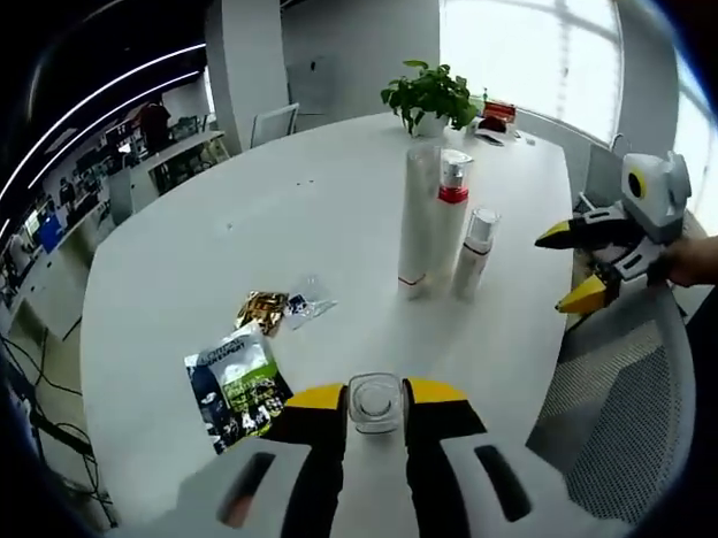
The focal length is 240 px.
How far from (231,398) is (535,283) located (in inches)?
17.32

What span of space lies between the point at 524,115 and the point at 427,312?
2355 millimetres

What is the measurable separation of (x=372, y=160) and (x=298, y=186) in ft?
0.798

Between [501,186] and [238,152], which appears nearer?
[501,186]

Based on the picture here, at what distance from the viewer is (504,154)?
0.759 metres

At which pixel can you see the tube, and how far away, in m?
[417, 218], 0.216 m

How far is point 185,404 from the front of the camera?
0.675 feet

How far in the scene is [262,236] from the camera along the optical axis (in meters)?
0.425

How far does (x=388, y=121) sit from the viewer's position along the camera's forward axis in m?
1.135

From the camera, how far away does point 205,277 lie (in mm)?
357

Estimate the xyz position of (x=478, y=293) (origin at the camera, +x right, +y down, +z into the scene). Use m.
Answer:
(0.162, 0.034, 0.303)

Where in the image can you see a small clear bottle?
[375, 402]

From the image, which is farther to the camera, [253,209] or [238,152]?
[238,152]

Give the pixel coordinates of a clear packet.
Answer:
(304, 304)

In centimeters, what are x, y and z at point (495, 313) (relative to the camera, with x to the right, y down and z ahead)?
(17.7, 5.8, 27.8)

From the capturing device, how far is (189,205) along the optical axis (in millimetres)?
578

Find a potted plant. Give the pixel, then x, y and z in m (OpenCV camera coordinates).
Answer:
(427, 95), at (0.244, -0.633, 0.698)

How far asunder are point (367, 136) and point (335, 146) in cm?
17.6

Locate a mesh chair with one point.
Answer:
(620, 385)

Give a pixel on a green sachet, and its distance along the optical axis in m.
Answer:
[233, 382], 0.227 m

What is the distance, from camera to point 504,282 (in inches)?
12.33

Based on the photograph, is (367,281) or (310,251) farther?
(310,251)

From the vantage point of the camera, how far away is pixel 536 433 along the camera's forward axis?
16.3cm
